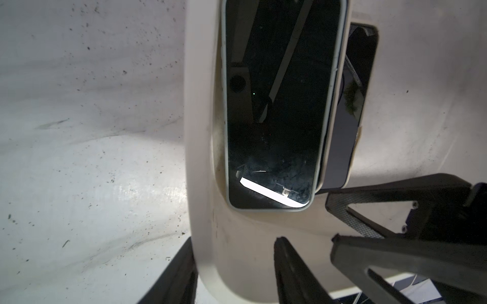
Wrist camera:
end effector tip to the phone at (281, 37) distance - 4.8 inches
